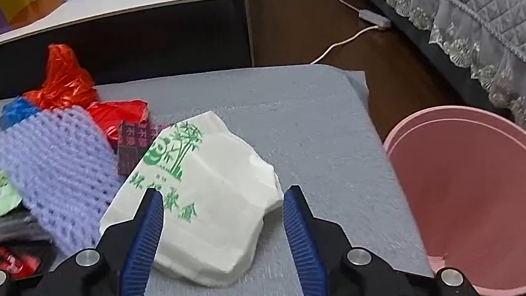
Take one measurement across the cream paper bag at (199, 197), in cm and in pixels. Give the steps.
Real size ≈ 9.0 cm
Edge pixels: (140, 162), (259, 234)
Size in pixels = √((259 − 140)² + (234 − 162)²) = 139 px
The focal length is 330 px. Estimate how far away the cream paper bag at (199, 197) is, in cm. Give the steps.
Distance from the camera = focal length × real size / size in pixels = 330 × 9.0 / 139 = 21.4 cm
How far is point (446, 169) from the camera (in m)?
0.367
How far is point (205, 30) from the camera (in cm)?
37.2
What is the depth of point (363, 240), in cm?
19.6
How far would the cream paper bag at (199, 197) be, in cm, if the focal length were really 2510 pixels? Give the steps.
Distance from the camera = focal length × real size / size in pixels = 2510 × 9.0 / 139 = 162.5 cm
